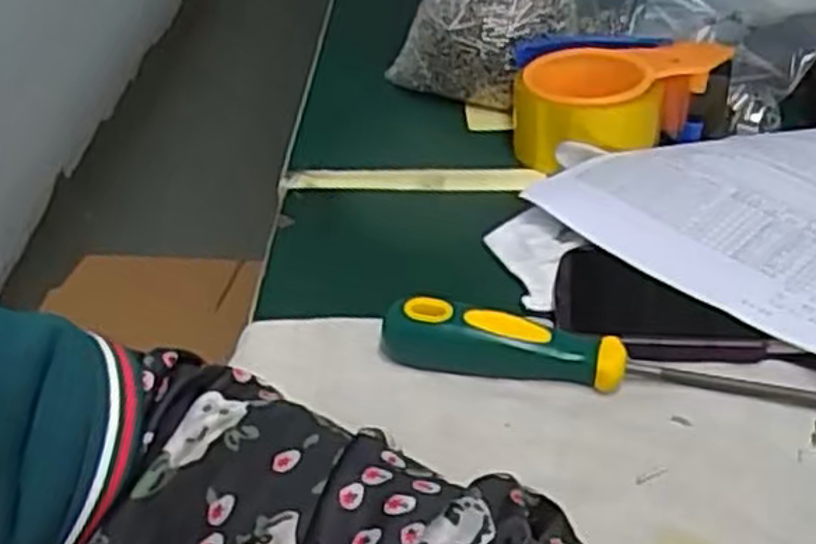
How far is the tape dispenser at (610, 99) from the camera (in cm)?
59.0
